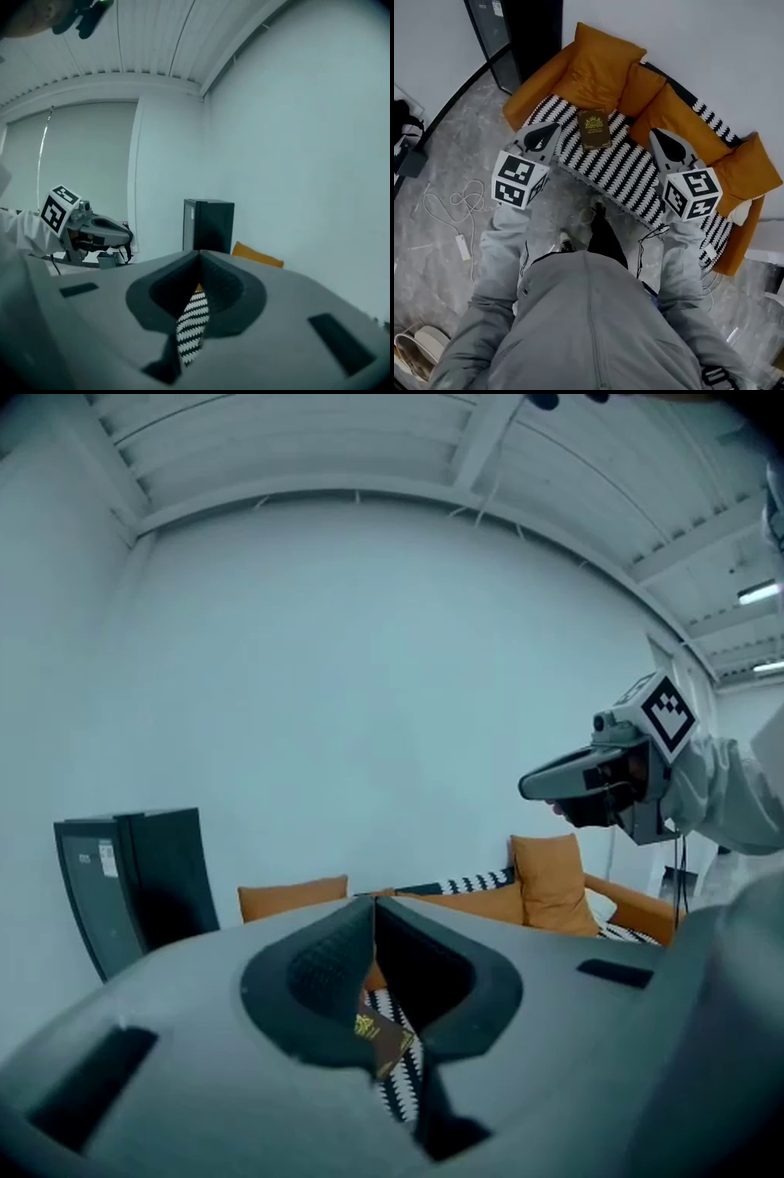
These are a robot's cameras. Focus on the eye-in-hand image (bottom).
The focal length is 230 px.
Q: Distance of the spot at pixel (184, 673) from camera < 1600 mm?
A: Yep
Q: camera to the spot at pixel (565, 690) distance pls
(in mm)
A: About 1049 mm
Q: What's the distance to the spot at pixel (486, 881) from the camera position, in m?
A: About 0.906 m
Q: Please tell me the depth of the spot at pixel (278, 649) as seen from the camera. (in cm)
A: About 77.1 cm
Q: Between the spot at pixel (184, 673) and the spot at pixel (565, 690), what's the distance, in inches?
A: About 71.7 in
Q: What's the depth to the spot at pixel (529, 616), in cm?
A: About 100.0 cm
